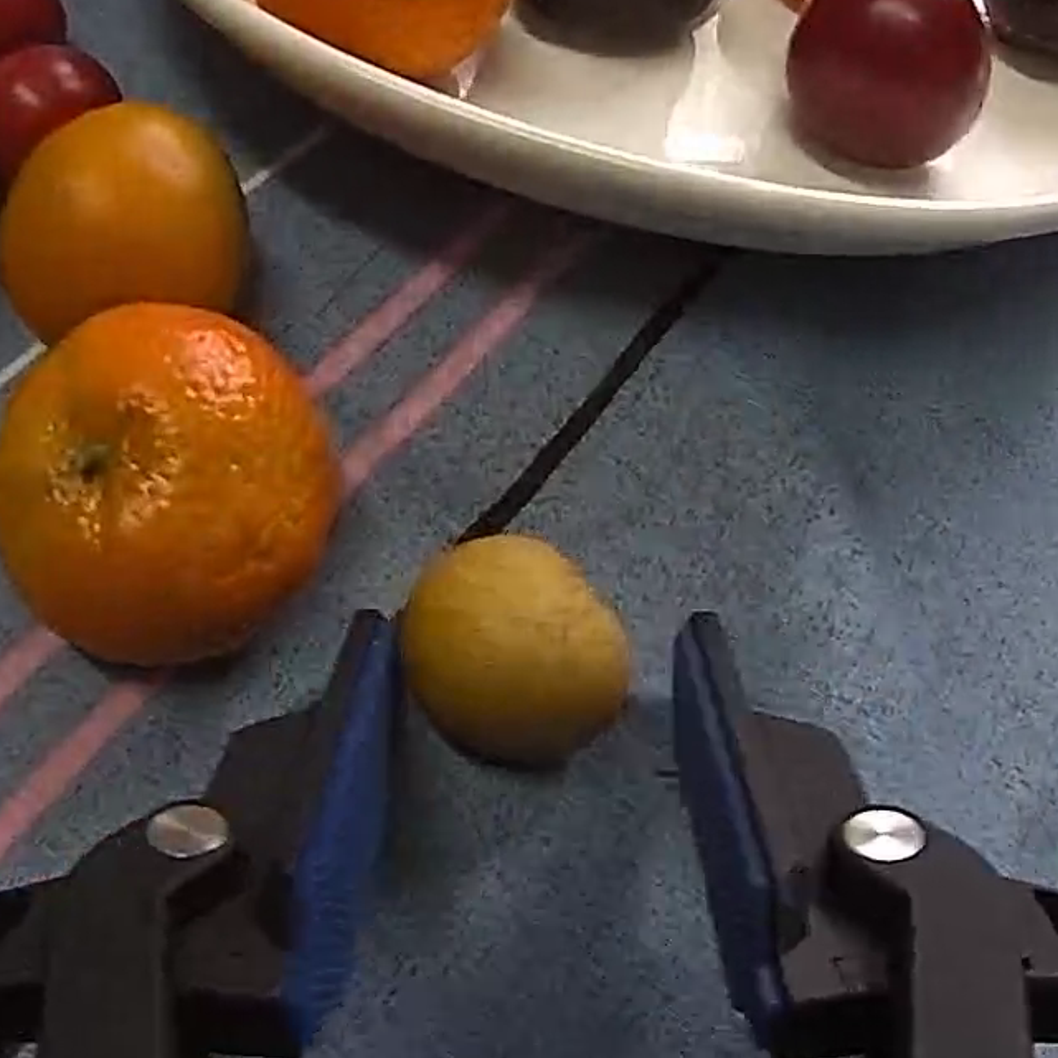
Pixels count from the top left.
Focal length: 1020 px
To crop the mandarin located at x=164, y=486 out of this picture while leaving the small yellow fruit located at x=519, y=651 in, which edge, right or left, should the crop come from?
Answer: left
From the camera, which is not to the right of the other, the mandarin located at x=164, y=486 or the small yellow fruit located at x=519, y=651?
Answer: the mandarin
